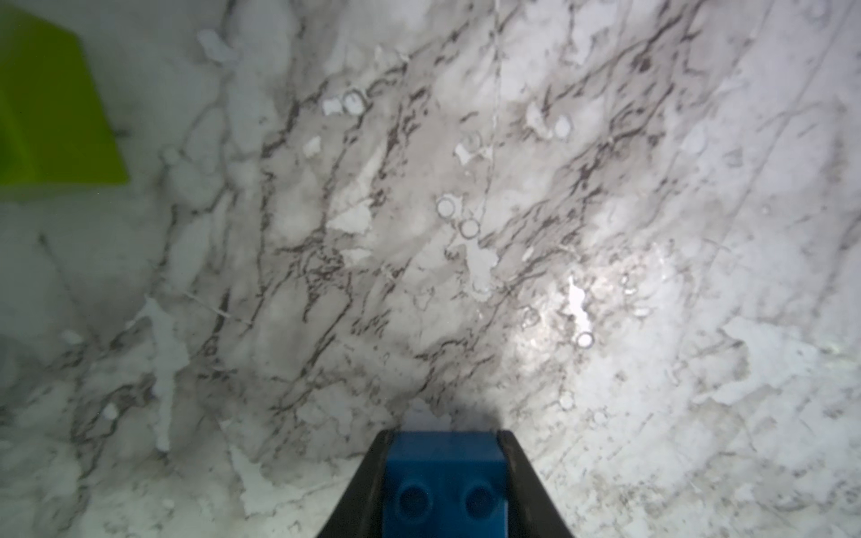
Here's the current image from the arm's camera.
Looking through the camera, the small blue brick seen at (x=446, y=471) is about three inches away.
